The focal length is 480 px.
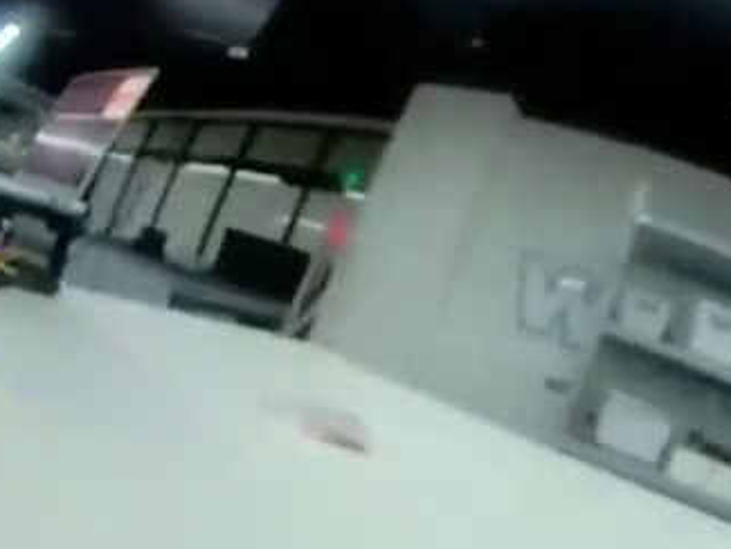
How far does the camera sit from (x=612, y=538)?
1.446 feet

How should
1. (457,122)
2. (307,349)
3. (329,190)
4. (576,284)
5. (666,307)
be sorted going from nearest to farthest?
(307,349) → (666,307) → (576,284) → (457,122) → (329,190)

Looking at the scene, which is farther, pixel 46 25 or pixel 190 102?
pixel 190 102

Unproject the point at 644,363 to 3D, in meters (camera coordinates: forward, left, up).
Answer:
(2.398, -1.616, -0.465)

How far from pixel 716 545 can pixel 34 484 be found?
91.0 centimetres

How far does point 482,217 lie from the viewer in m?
3.026

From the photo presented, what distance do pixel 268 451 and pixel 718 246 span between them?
7.677 ft

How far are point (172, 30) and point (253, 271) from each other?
2810 mm

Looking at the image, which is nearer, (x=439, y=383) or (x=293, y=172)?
(x=439, y=383)

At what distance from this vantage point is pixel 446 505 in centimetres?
39.5

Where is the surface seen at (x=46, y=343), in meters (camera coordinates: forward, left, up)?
(0.385, 0.311, -0.052)

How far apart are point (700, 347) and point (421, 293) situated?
1650 millimetres

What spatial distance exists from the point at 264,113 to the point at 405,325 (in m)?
2.615

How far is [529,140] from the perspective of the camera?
120.66 inches

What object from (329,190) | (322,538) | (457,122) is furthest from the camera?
(329,190)

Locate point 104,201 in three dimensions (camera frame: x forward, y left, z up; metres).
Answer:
(4.793, 2.930, 0.928)

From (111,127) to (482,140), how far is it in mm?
2740

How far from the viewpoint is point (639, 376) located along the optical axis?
2391 millimetres

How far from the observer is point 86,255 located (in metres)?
2.409

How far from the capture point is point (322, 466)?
1.250 feet

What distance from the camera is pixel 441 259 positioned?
2923 millimetres

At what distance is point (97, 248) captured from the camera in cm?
239.4

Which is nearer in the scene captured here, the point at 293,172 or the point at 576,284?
the point at 576,284
